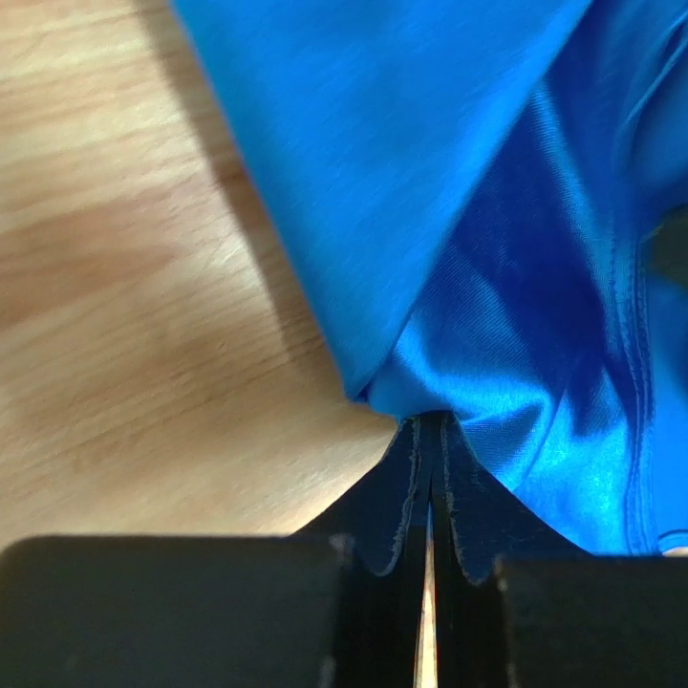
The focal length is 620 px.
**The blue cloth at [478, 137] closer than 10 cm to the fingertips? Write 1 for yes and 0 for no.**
1

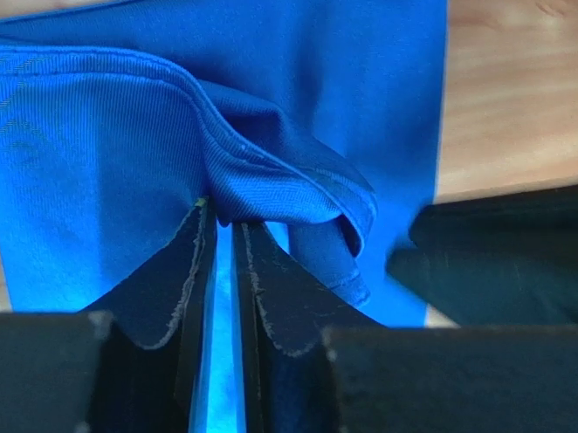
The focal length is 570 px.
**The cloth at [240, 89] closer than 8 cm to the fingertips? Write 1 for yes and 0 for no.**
1

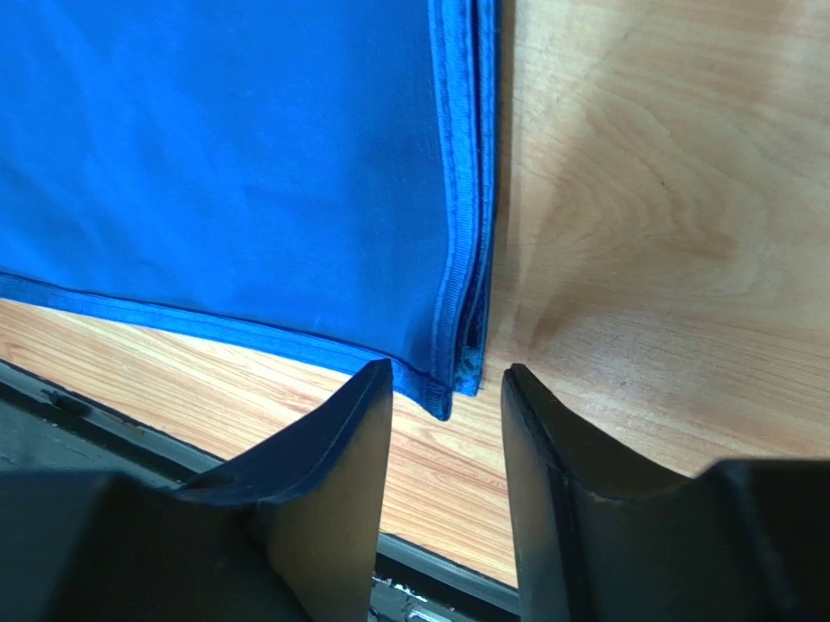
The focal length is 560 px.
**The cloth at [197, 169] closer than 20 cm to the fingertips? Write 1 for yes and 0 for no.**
1

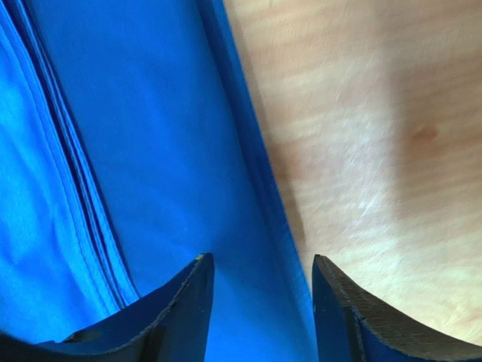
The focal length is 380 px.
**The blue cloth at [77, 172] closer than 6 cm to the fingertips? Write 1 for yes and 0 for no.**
0

